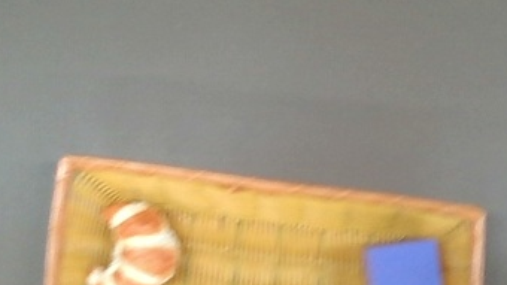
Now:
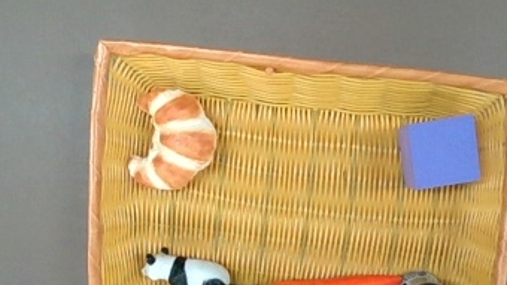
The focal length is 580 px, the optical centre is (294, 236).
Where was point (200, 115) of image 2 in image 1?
[162, 231]
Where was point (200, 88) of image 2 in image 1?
[165, 201]
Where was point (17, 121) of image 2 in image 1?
out of view
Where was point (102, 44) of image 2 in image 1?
[65, 159]
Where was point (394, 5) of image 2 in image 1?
[360, 123]
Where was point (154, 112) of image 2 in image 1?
[115, 227]
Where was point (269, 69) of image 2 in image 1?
[232, 188]
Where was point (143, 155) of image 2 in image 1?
[104, 268]
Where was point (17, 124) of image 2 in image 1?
out of view
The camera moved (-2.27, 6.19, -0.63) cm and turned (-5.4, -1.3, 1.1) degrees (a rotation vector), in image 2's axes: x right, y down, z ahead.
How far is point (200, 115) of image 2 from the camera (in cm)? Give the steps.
In image 1: (162, 231)
Lens distortion: small
Corrected for the turn = (162, 231) rotated by (5.4, 1.3, -1.1) degrees = (175, 179)
Parallax in y = 179 − 115 = 64 px
Pixels from centre = 179 − 236 = -57 px
Depth = (focal length × move down − pixels from centre × move ahead) ÷ parallax = (580 × 6.19 − (-57) × (-0.63)) ÷ 64 = (3590.2 − 35.91) ÷ 64 = 3554.29 ÷ 64 = 55.5 cm
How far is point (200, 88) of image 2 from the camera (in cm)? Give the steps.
In image 1: (165, 201)
Lens distortion: small
Corrected for the turn = (165, 201) rotated by (5.4, 1.3, -1.1) degrees = (176, 148)
Parallax in y = 148 − 88 = 60 px
Pixels from centre = 148 − 236 = -88 px
Depth = (focal length × move down − pixels from centre × move ahead) ÷ parallax = (580 × 6.19 − (-88) × (-0.63)) ÷ 60 = (3590.2 − 55.44) ÷ 60 = 3534.76 ÷ 60 = 58.9 cm
